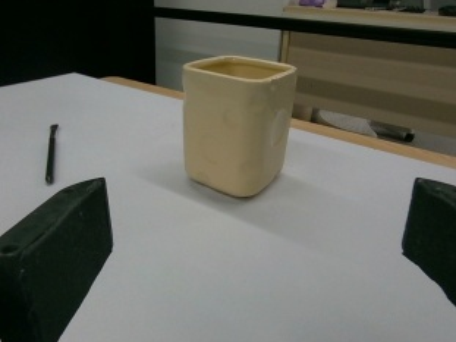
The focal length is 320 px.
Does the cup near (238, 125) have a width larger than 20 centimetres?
No
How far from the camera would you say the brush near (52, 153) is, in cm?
The depth is 34.3 centimetres.
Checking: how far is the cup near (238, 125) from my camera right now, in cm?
Its depth is about 24.9 centimetres.
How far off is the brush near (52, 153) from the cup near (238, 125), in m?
roughly 0.220 metres
